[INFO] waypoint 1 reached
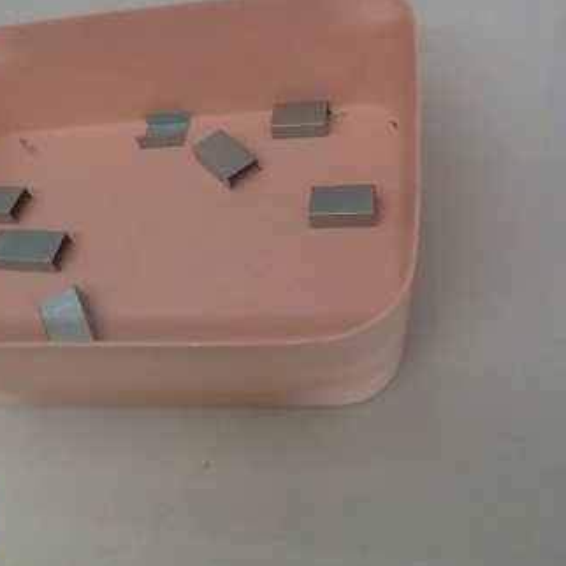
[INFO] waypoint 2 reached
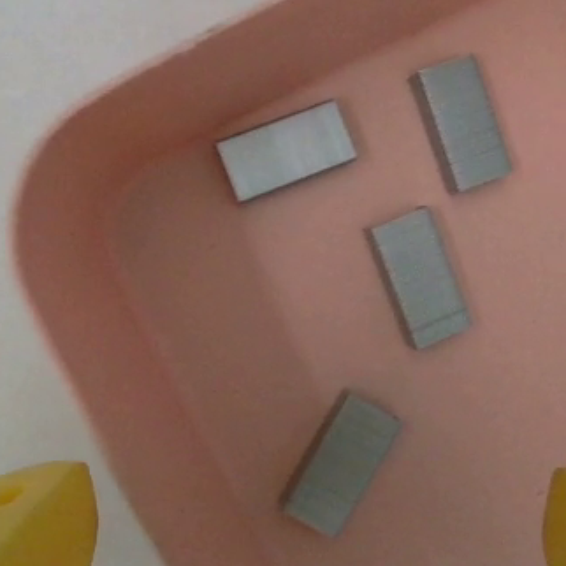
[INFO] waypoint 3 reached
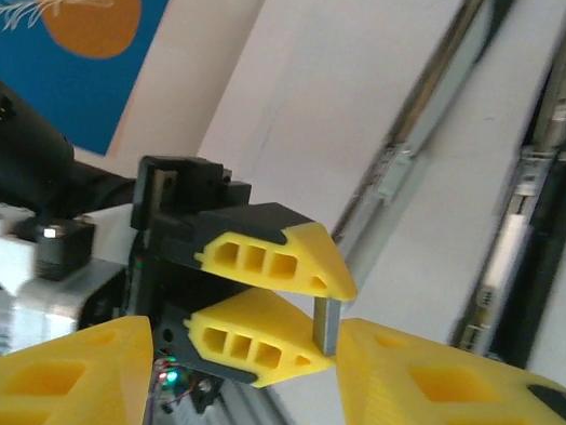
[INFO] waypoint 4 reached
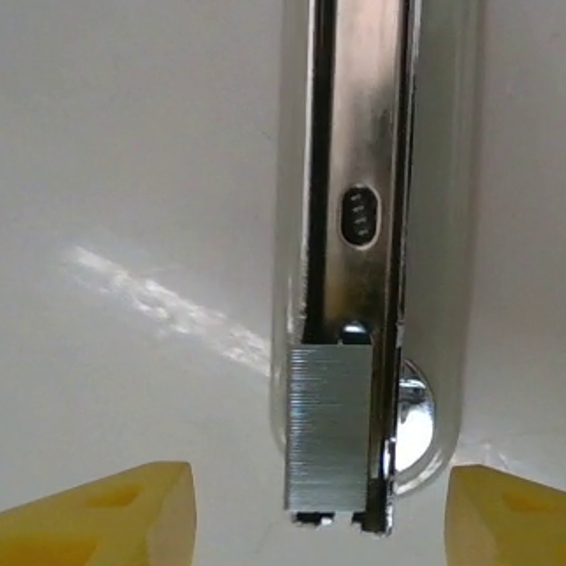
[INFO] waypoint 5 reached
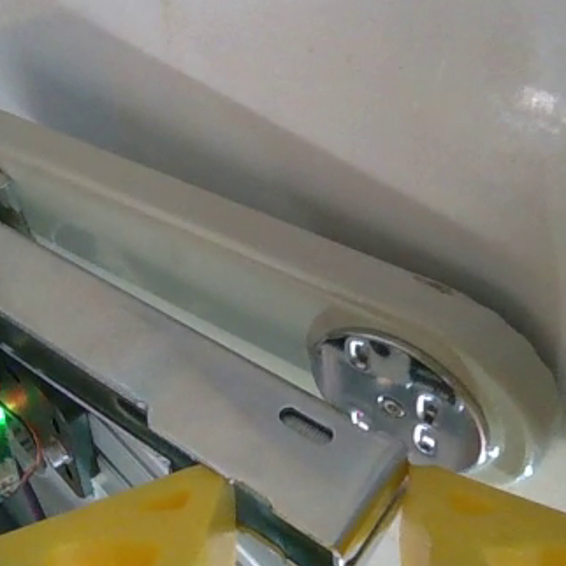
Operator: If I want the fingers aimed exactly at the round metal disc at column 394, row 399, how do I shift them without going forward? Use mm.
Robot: right 11, then up 3
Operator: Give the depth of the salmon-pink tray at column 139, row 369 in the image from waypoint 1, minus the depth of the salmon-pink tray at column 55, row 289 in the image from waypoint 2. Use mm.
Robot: 59
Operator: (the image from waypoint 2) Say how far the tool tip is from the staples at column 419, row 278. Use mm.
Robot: 58
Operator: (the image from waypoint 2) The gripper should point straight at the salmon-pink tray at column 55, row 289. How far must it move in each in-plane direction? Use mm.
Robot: left 38, then up 23
